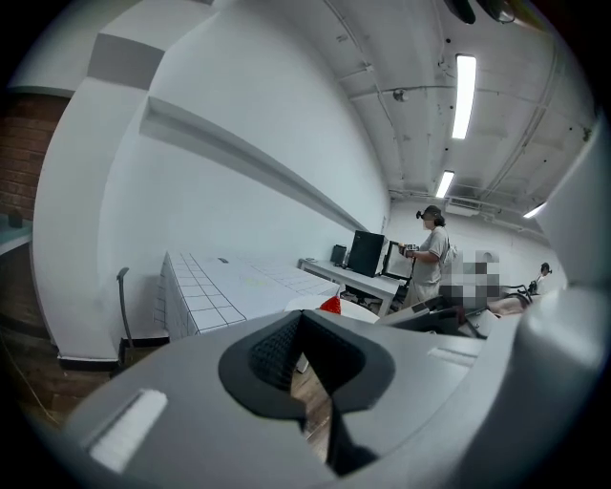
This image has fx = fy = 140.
The range from the camera to point x=209, y=176 is 62.9 centimeters.
From the camera's viewpoint, the farther of point x=284, y=123 and point x=195, y=158 is point x=284, y=123.
The camera depth at point x=192, y=179 is 56.7 centimeters.
Seen from the camera, point x=191, y=146 lies at a depth of 51.3 centimeters.
Of point x=253, y=297 and point x=169, y=221, the one in front from the camera's view is point x=253, y=297.
As the crow flies, point x=169, y=221 to point x=195, y=158 is 33.0 centimeters.
